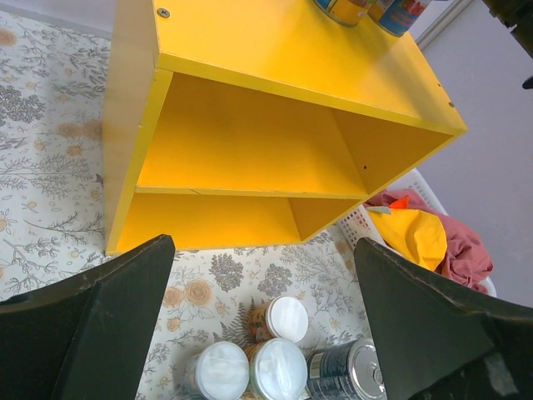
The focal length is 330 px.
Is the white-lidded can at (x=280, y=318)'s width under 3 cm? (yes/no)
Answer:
No
